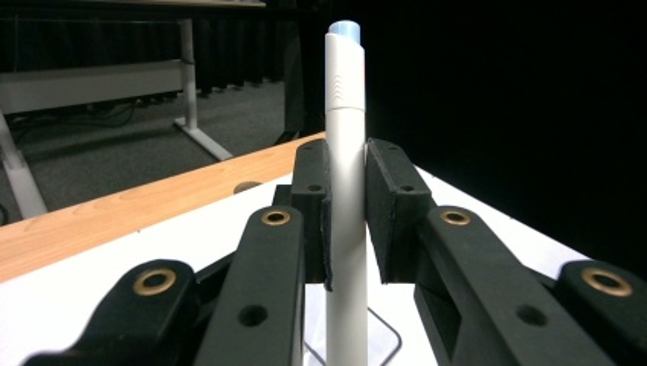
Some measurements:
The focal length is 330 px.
So how far away from us is the spot at pixel (525, 252) in this picture? Report lengths in centimeters. No need to be exact. Reply in plain English.
Looks like 40 cm.

nearer the camera? the spot at pixel (280, 349) or the pen at (345, 160)
Reply in plain English.
The spot at pixel (280, 349) is closer.

Compute the depth of the spot at pixel (26, 29) in camera coordinates. Report lengths in centimeters. No need to be exact. Reply in plain English.
The spot at pixel (26, 29) sits about 137 cm away.

Distance from camera: which is greater, the spot at pixel (122, 148) or the spot at pixel (81, 83)? Reply in plain English.
The spot at pixel (122, 148) is more distant.

Could you tell me how far apart the spot at pixel (525, 252) and the pen at (345, 160) really are? Report lengths in centimeters. No need to be exact. Reply in plain English.
41 cm

How far back from the lens is the spot at pixel (504, 188)? Report lengths in centimeters. No need to be exact. Reply in plain English.
73 cm, roughly.

How far into the scene is the spot at pixel (388, 252), counting from the camera? Report lengths in centimeters. No need to be exact. Reply in plain English.
8 cm.

